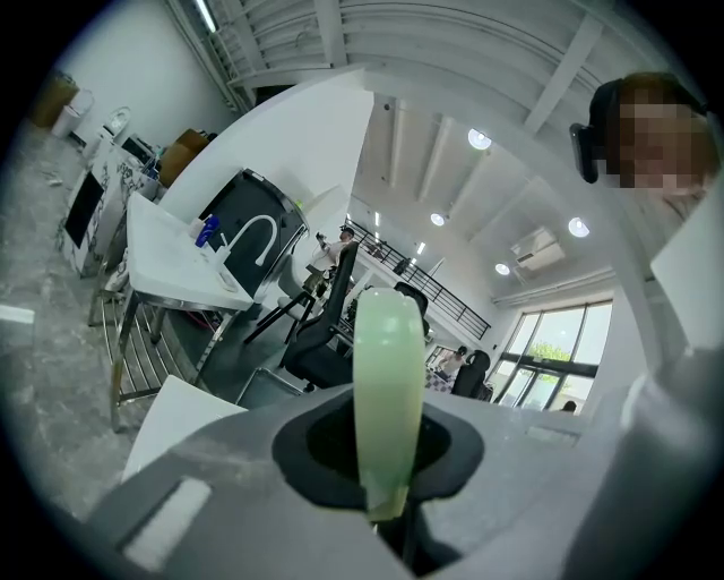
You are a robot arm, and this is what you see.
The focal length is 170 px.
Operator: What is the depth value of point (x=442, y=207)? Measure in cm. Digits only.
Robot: 610.1
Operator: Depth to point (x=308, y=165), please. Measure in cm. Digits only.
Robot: 205.7
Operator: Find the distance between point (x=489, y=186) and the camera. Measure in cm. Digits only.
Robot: 388.5
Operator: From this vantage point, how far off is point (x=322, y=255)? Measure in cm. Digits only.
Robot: 259.4
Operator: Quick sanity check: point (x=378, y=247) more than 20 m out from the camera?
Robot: no
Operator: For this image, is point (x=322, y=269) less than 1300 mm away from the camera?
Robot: no
